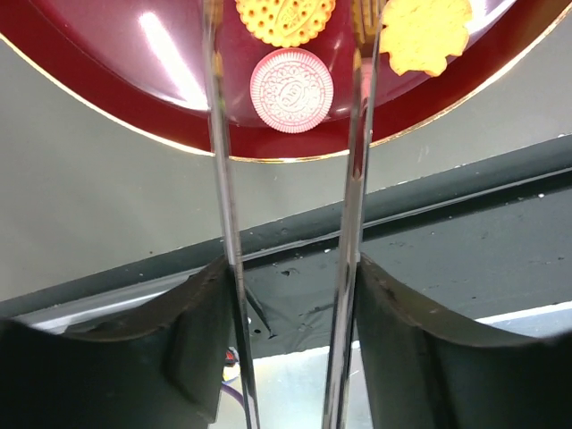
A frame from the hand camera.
Input: Is the gap between the gripper fingertips and the orange cookie @ [282, 22] at most 80 mm, measured in a straight line?
[A] No
[B] Yes
Output: A
Input: So if the pink round cookie @ [290, 80] were to go to where the orange cookie @ [282, 22] is, what's that move in the camera's left/right, up/down and forward/back? [millimetres]
Output: Left by 4 mm, up by 20 mm, back by 21 mm
